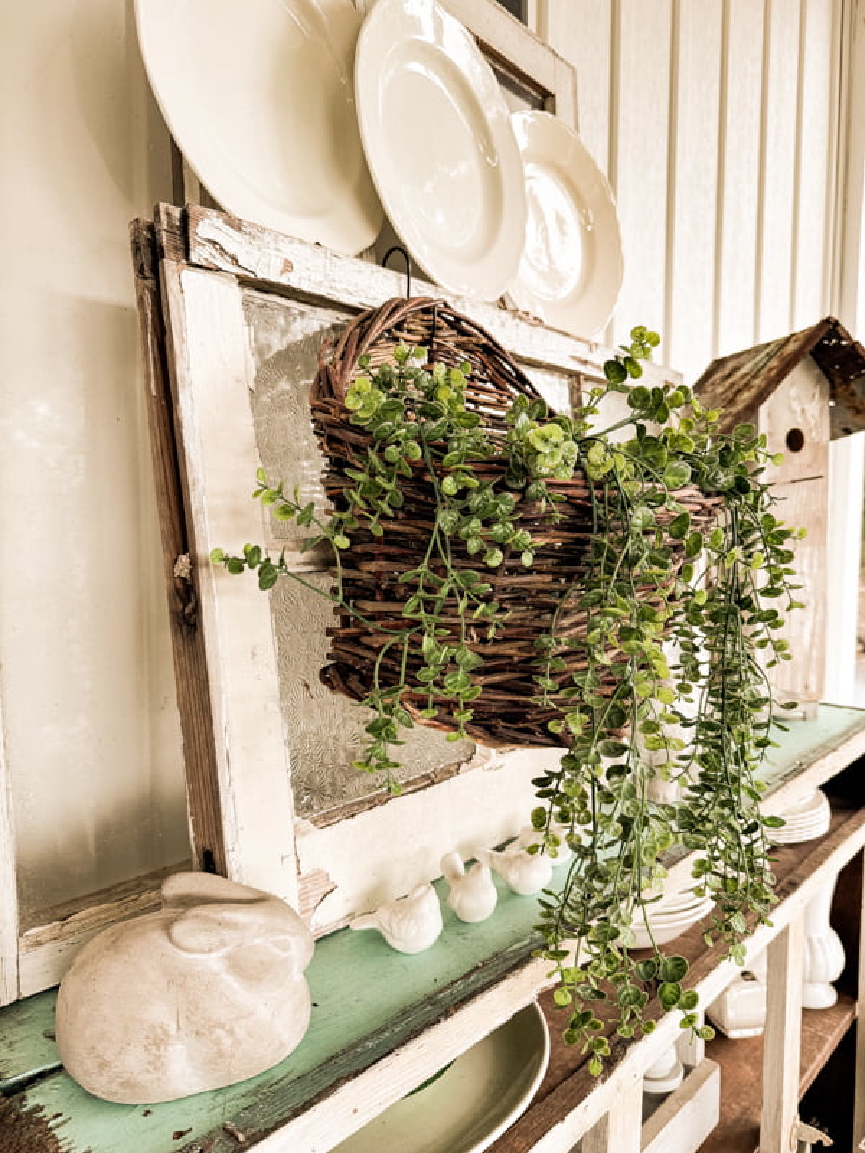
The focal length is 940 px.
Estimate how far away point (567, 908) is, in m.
0.653
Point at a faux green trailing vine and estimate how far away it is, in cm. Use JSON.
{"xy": [627, 644], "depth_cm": 60.0}
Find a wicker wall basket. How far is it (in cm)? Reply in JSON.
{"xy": [415, 526], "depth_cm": 61.7}
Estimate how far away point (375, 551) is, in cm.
63.7
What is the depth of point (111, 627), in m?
0.759
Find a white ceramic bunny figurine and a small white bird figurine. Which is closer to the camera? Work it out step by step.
White ceramic bunny figurine: pixel (186, 993), depth ≈ 57.2 cm
Small white bird figurine: pixel (407, 920), depth ≈ 73.2 cm
Comparison: 57.2 < 73.2
Answer: white ceramic bunny figurine
